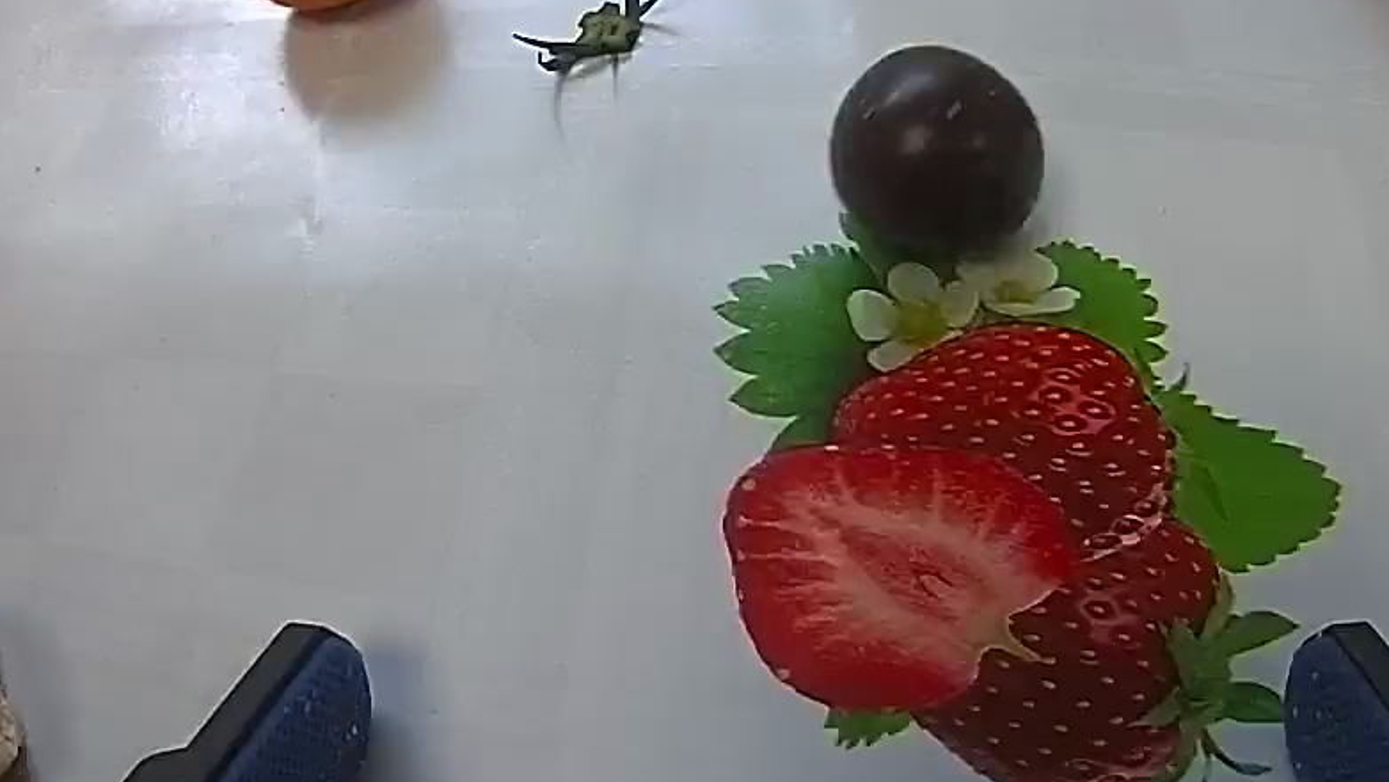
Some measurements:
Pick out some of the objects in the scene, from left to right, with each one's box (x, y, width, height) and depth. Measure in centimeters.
green leafy vegetable: [716, 245, 160, 201], 13.8 cm
dark purple plum: [829, 44, 215, 219], 13.4 cm
green leafy vegetable: [1039, 240, 126, 137], 14.2 cm
green leafy vegetable: [1151, 379, 190, 193], 12.6 cm

